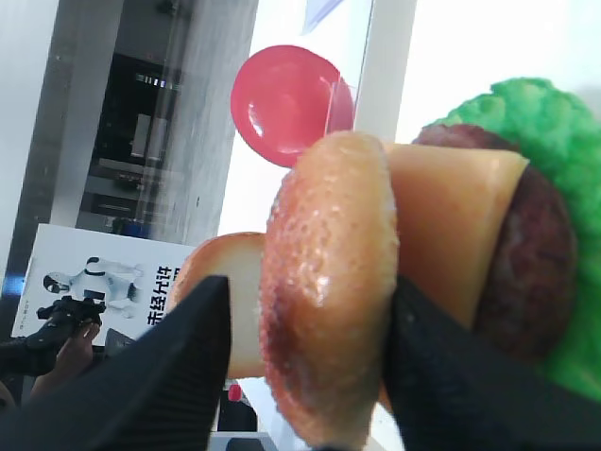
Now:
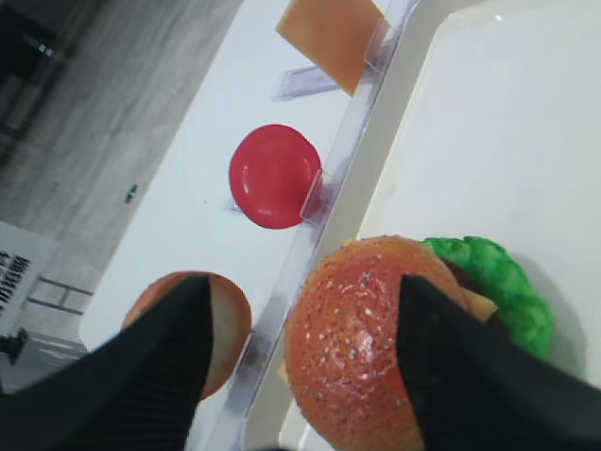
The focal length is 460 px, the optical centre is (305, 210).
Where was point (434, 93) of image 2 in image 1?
out of view
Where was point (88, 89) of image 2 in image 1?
[200, 106]
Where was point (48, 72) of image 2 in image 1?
[166, 101]
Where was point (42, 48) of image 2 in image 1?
[155, 82]
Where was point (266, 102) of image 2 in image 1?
[300, 40]
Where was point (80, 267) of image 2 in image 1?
hidden
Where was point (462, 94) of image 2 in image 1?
out of view
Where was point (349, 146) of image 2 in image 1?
[360, 40]
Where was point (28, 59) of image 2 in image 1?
[147, 96]
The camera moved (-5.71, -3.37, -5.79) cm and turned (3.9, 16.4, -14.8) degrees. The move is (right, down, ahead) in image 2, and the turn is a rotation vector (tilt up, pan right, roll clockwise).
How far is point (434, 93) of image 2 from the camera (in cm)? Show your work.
In image 1: out of view, so can't triangulate
Depth ≈ 33.6 cm
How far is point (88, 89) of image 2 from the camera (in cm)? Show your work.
In image 1: (200, 106)
Lens distortion: small
With the camera's turn undone = (200, 106) rotated by (-3.9, -16.4, 14.8) degrees = (83, 86)
Parallax in x = 83 - 88 = -5 px, too small to triangulate
Depth ≈ 578.7 cm
